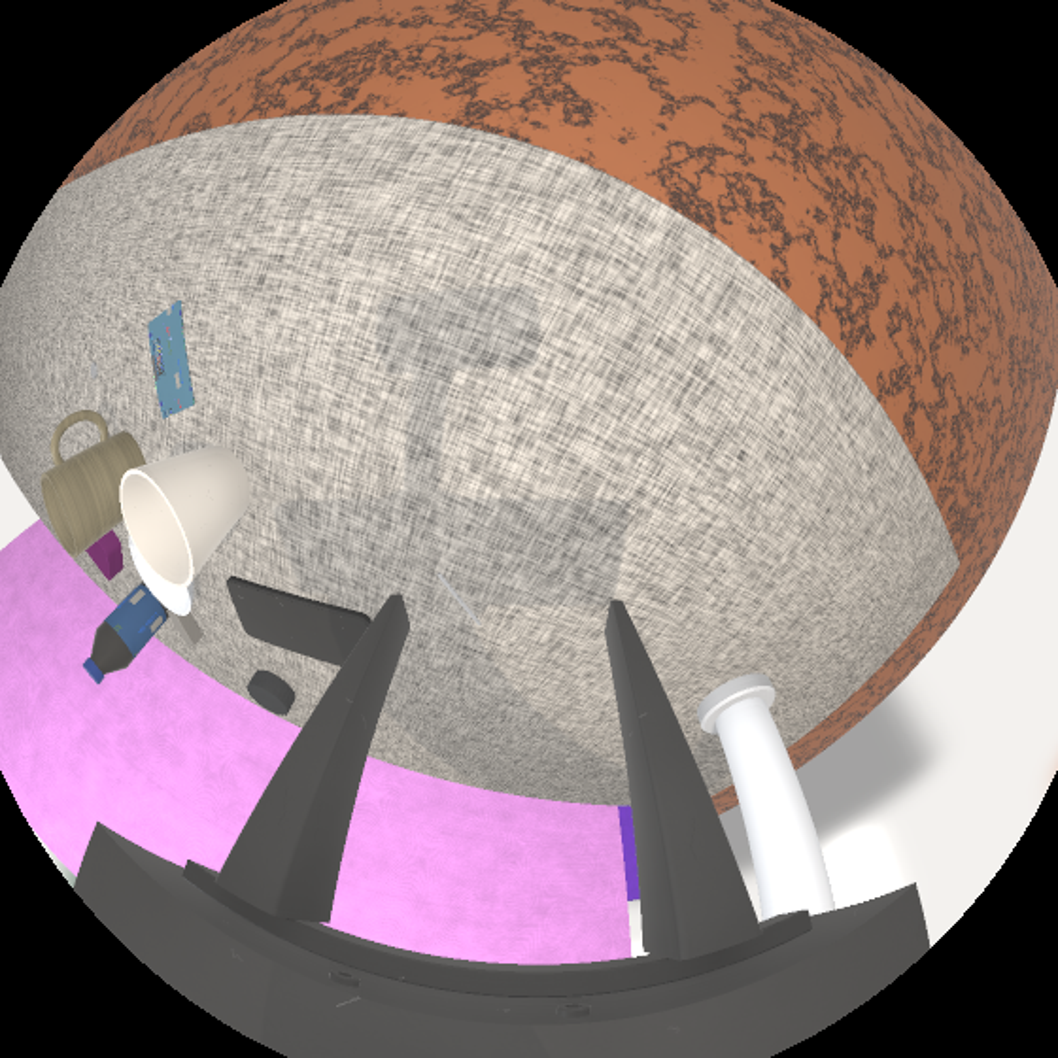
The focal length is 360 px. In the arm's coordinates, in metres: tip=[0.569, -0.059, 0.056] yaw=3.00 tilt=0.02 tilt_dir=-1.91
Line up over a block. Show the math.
Block: at (186, 628)
Where the gripper would land: (518, 493)
Gap right in the picture ≈ -0.392 m
Gap up in the picture ≈ -0.152 m
Picture right, in the arm's axes = (cos(yaw), sin(yaw)) = (cos(3.00), sin(3.00)) = (-0.990, 0.141)
Picture up, in the arm's axes = (-sin(yaw), cos(yaw)) = (-0.141, -0.990)
Move = gap right · picture right + gap up · picture up = -0.392 · (-0.990, 0.141) + (-0.152) · (-0.141, -0.990) = (0.410, 0.095) m
Target = tip + move = (0.569, -0.059) + (0.410, 0.095) = (0.979, 0.036) m
Distance to move = √(0.410² + 0.095²) = 0.421 m
Lined up before the move (within 0.02 m)? 0.421 ≥ 0.02, so no
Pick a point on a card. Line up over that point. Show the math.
Card: at (170, 361)
Where the gripper would land: (518, 493)
Gap right in the picture ≈ -0.270 m
Gap up in the picture ≈ 0.119 m
Picture right, in the arm's axes = (cos(yaw), sin(yaw)) = (cos(3.00), sin(3.00)) = (-0.990, 0.141)
Picture up, in the arm's axes = (-sin(yaw), cos(yaw)) = (-0.141, -0.990)
Move = gap right · picture right + gap up · picture up = -0.270 · (-0.990, 0.141) + 0.119 · (-0.141, -0.990) = (0.251, -0.156) m
Target = tip + move = (0.569, -0.059) + (0.251, -0.156) = (0.820, -0.215) m
Distance to move = √(0.251² + (-0.156)²) = 0.296 m
Lined up before the move (within 0.02 m)? 0.296 ≥ 0.02, so no
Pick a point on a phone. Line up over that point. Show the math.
Phone: at (297, 622)
Where the gripper would land: (518, 493)
Gap right in the picture ≈ -0.194 m
Gap up in the picture ≈ -0.115 m
Picture right, in the arm's axes = (cos(yaw), sin(yaw)) = (cos(3.00), sin(3.00)) = (-0.990, 0.141)
Picture up, in the arm's axes = (-sin(yaw), cos(yaw)) = (-0.141, -0.990)
Move = gap right · picture right + gap up · picture up = -0.194 · (-0.990, 0.141) + (-0.115) · (-0.141, -0.990) = (0.208, 0.086) m
Target = tip + move = (0.569, -0.059) + (0.208, 0.086) = (0.777, 0.027) m
Distance to move = √(0.208² + 0.086²) = 0.225 m
Lined up before the move (within 0.02 m)? 0.225 ≥ 0.02, so no
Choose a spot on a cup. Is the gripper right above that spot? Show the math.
Cup: at (195, 501)
Where the gripper would land: (518, 493)
Gap right in the picture ≈ -0.191 m
Gap up in the picture ≈ 0.025 m (measured parallel to the ground, though from here the point appears below the landing spot)
Picture right, in the arm's axes = (cos(yaw), sin(yaw)) = (cos(3.00), sin(3.00)) = (-0.990, 0.141)
Picture up, in the arm's axes = (-sin(yaw), cos(yaw)) = (-0.141, -0.990)
Move = gap right · picture right + gap up · picture up = -0.191 · (-0.990, 0.141) + 0.025 · (-0.141, -0.990) = (0.186, -0.052) m
Target = tip + move = (0.569, -0.059) + (0.186, -0.052) = (0.755, -0.111) m
Distance to move = √(0.186² + (-0.052)²) = 0.193 m
Lined up (within 0.02 m)? 0.193 ≥ 0.02, so no
